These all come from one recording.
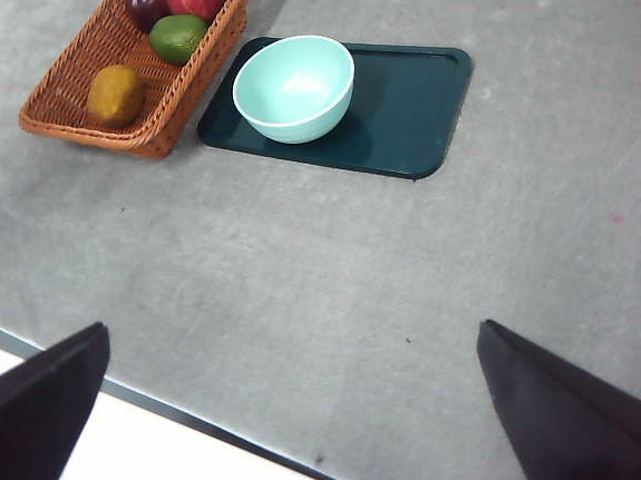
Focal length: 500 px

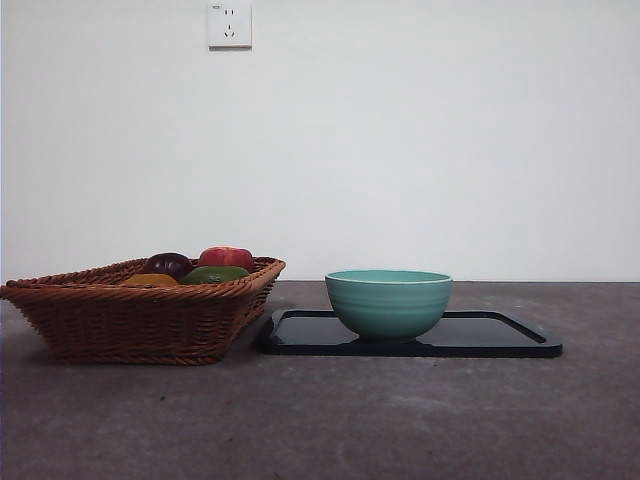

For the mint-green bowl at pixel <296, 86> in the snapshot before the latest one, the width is 11.9 centimetres.
